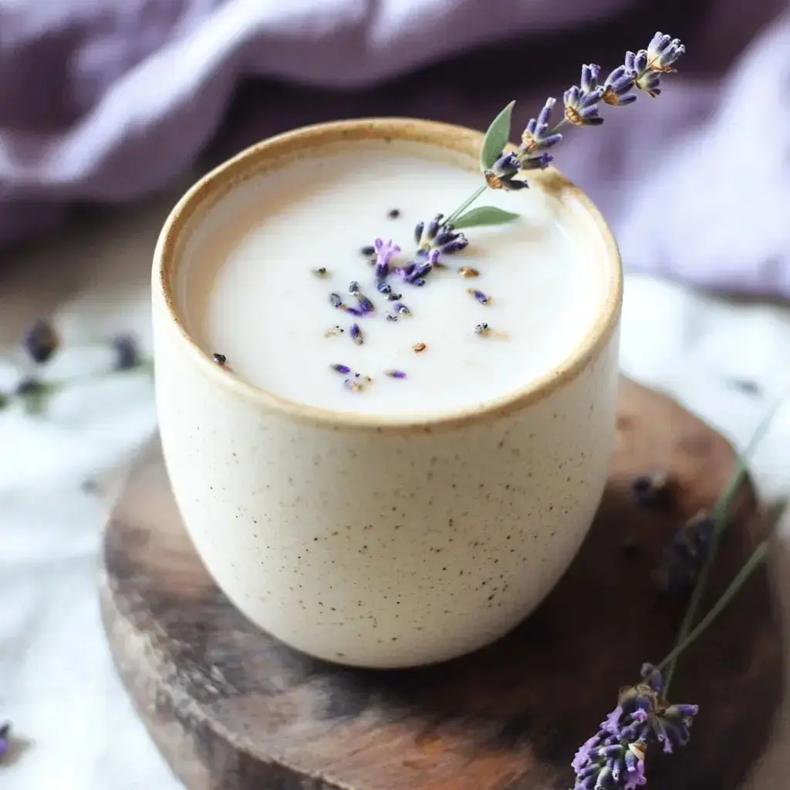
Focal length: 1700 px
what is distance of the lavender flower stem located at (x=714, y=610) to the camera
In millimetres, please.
333

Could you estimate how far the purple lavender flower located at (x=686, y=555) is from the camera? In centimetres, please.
34.3

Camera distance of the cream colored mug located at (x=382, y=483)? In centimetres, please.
27.7

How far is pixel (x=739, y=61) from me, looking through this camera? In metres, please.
0.456

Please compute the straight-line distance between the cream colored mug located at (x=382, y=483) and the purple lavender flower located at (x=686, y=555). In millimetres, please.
91

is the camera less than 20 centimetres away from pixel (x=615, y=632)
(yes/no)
No.

